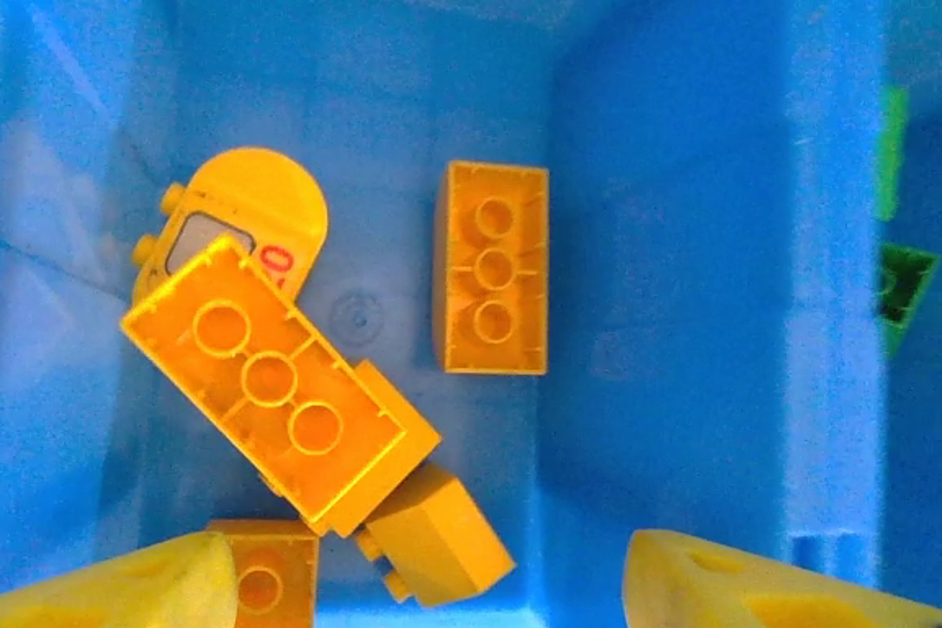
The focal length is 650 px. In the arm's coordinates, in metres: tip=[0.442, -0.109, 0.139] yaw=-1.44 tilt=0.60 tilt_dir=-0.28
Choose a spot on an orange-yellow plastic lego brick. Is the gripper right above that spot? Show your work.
Orange-yellow plastic lego brick: at (493, 205)
Spot straight below the gripper: (358, 493)
Error right in the image ≈ 0.046 m
Error up in the image ≈ 0.082 m
Image right, in the arm's axes = (cos(yaw), sin(yaw)) = (cos(-1.44), sin(-1.44)) = (0.130, -0.991)
Image up, in the arm's axes = (-sin(yaw), cos(yaw)) = (0.991, 0.130)
Move = error right × image right + error up × image up = 0.046 × (0.130, -0.991) + 0.082 × (0.991, 0.130) = (0.087, -0.035) m
Target = tip + move = (0.442, -0.109) + (0.087, -0.035) = (0.529, -0.144) m
Distance to move = √(0.087² + (-0.035)²) = 0.094 m
Lined up (within 0.02 m)? 0.094 ≥ 0.02, so no
